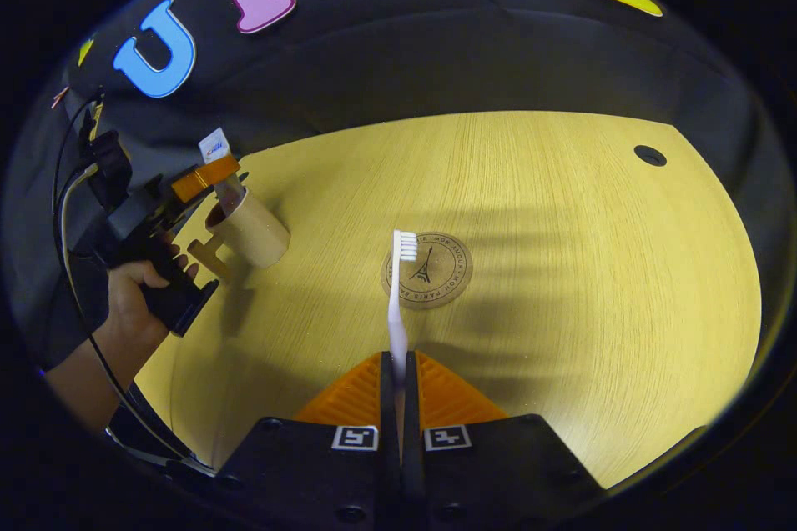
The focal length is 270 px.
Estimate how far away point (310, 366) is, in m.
0.223
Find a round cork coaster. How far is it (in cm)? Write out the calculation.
Pixel: (436, 278)
Opposite edges: (400, 270), (471, 270)
Apparent size = 471 - 400 = 71 px
Actual size ≈ 6.9 cm
Depth = focal length · actual size / apparent size = 270 · 6.9 / 71 = 26.2 cm
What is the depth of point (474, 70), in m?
0.329
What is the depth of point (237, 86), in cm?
40.2
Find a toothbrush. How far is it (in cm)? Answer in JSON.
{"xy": [403, 252], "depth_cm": 17.7}
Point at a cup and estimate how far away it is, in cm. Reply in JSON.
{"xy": [250, 229], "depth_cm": 29.2}
